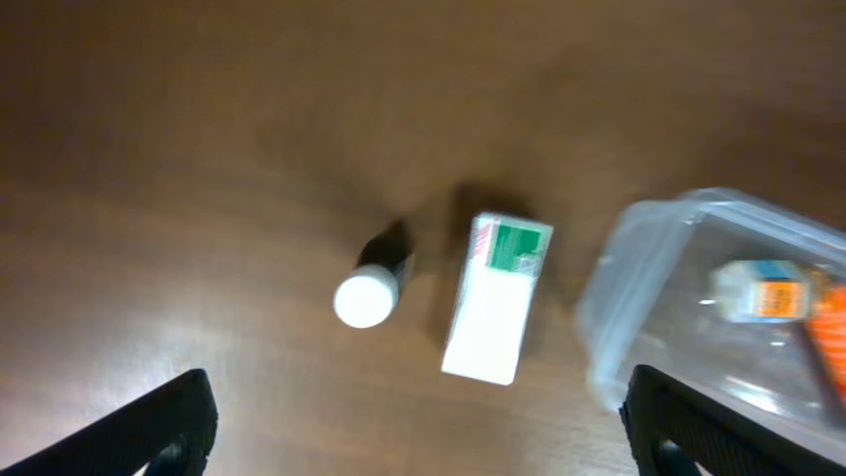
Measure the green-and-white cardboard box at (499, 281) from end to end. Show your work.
True span ≈ 12.1 cm
Endpoints: (478, 378), (514, 218)
Span in the image = √((514 − 478)² + (378 − 218)²) = 164 px
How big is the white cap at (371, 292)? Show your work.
True span ≈ 3.7 cm
Endpoints: (343, 320), (391, 273)
Span in the image = √((391 − 343)² + (320 − 273)²) = 67 px
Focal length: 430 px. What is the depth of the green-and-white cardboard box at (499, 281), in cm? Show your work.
Distance from the camera = focal length × true span / span in the image = 430 × 12.1 / 164 = 31.7 cm
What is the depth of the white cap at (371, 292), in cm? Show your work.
Distance from the camera = focal length × true span / span in the image = 430 × 3.7 / 67 = 23.7 cm
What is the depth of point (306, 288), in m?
0.345
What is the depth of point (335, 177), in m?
0.329
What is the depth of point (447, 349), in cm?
31.7
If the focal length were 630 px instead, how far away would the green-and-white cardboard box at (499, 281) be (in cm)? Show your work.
Distance from the camera = focal length × true span / span in the image = 630 × 12.1 / 164 = 46.5 cm
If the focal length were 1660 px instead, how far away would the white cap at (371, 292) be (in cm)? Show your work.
Distance from the camera = focal length × true span / span in the image = 1660 × 3.7 / 67 = 91.7 cm
